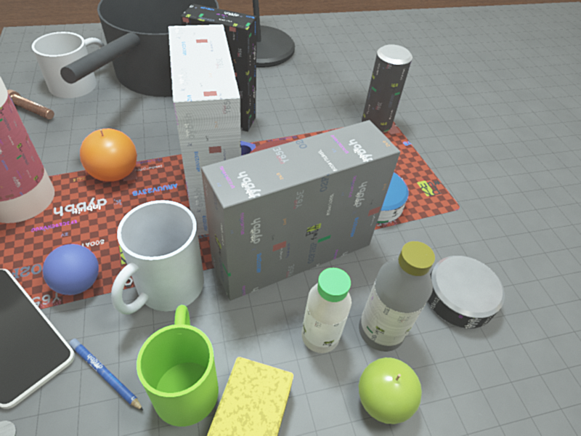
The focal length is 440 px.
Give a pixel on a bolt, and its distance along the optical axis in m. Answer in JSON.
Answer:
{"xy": [30, 105], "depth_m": 0.699}

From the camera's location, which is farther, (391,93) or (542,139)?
(542,139)

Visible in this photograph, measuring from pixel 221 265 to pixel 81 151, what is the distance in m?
0.264

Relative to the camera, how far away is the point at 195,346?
42.6 centimetres

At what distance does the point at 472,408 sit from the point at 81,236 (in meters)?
0.499

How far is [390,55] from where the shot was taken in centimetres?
64.9

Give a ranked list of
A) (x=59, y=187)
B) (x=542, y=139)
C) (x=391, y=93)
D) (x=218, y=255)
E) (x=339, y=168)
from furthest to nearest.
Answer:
(x=542, y=139), (x=391, y=93), (x=59, y=187), (x=218, y=255), (x=339, y=168)

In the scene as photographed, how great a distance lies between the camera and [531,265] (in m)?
0.580

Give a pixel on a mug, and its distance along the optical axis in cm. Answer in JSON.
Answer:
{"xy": [163, 272], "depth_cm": 44.3}

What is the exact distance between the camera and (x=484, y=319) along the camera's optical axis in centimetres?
49.4

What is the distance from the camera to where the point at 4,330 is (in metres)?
0.464

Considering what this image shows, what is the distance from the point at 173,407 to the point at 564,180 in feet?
2.175

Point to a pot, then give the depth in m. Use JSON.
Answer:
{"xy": [147, 49], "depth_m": 0.700}

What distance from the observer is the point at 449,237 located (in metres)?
0.602

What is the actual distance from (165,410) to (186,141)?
0.260 meters

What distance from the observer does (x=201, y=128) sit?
1.471ft

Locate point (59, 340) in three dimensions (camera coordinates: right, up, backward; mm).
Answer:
(-243, -129, -461)

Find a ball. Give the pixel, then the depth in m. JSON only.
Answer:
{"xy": [70, 269], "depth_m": 0.470}

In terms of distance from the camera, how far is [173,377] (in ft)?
1.473

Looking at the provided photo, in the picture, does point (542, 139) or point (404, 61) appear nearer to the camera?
point (404, 61)

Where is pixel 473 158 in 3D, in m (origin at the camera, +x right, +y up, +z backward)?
(0.299, 0.097, -0.717)
